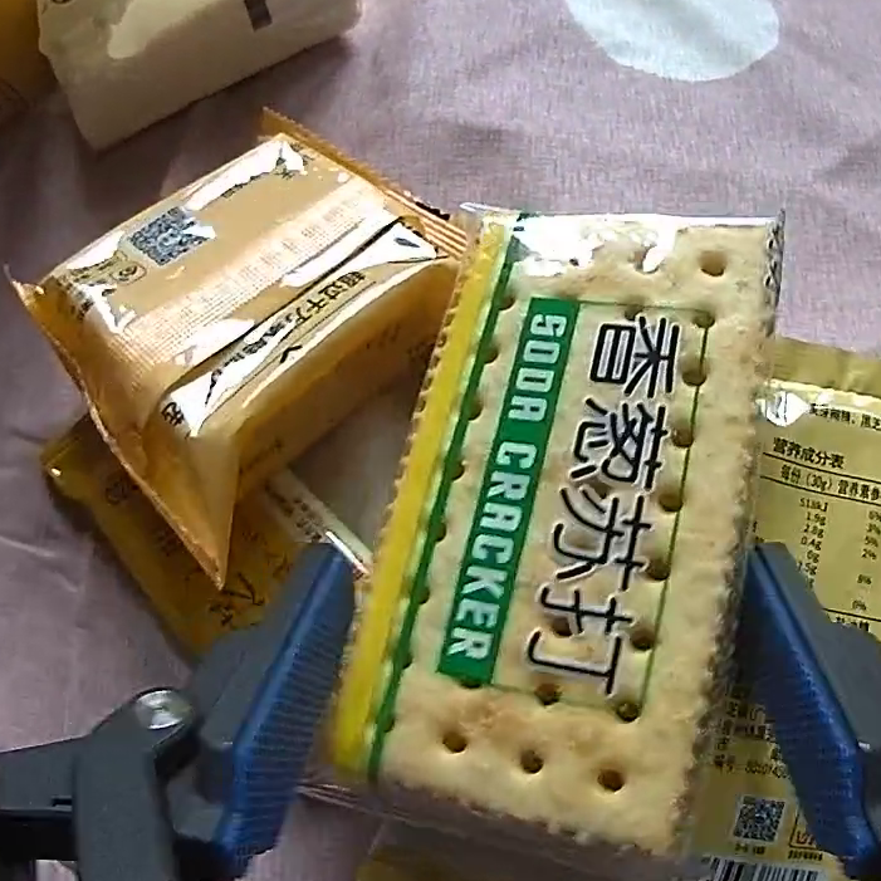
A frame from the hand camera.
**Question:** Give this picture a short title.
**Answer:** Gripper around a soda cracker pack

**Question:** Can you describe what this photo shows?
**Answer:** A clear pack of soda crackers with a green and yellow design sits between two blue-padded gripper jaws. Around it are several yellow and orange snack packets, and part of a white pack shows at the top left. Everything rests on a pale pinkish cloth.

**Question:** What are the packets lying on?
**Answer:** A pale pinkish-purple cloth

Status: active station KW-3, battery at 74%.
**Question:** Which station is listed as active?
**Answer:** The active station is KW-3.

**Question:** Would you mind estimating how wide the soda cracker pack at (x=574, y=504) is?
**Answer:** 5.1 centimeters

